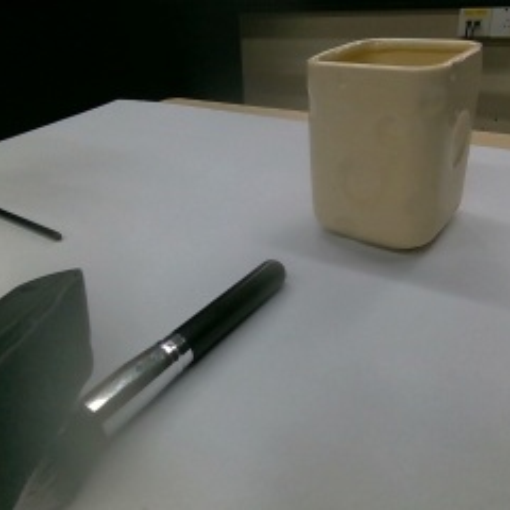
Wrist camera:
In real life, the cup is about 13.4 cm long.
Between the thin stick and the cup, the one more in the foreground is the cup.
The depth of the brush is 21.1 cm.
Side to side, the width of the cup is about 9.5 cm.
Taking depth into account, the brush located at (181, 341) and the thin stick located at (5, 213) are 24.7 cm apart.
